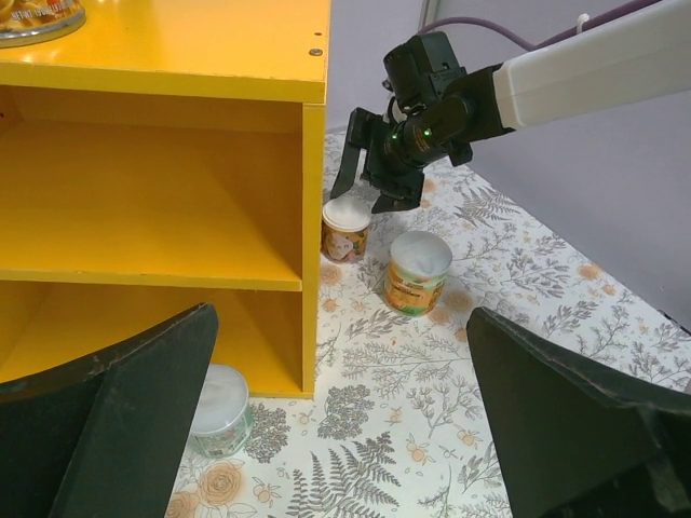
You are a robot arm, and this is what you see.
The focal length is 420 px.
How far into the scene is the white lid located at (224, 396), counting from the camera (millimeters)? Just the number.

381

left/right distance from the fingertips to the white lid located at (224, 396)
(in millimeters)

left: 108

